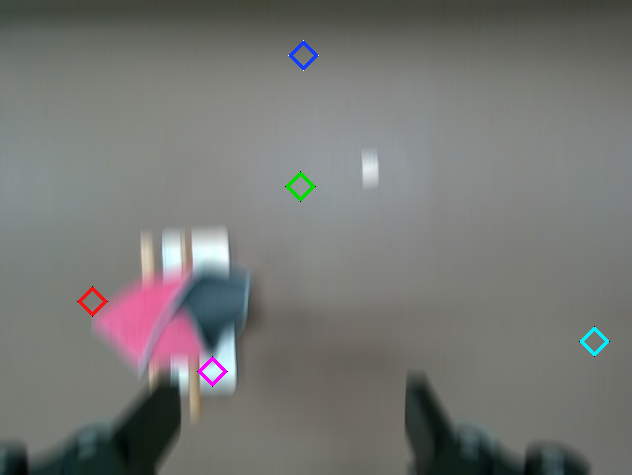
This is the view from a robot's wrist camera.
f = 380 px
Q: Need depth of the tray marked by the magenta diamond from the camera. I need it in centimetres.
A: Maybe 61.0 centimeters.
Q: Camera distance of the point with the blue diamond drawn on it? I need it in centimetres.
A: About 58.6 centimeters from the camera.
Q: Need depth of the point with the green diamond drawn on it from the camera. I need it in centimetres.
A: About 59.6 centimeters from the camera.
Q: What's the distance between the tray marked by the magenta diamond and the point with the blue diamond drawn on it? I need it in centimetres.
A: Approximately 51.6 centimeters.
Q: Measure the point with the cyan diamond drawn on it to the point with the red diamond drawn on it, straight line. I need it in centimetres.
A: 79.8 centimeters or so.
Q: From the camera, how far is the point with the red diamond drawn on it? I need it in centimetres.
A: The camera is 62.0 centimeters from the point with the red diamond drawn on it.
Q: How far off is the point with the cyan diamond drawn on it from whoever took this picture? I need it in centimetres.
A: It's roughly 58.7 centimeters from the lens.
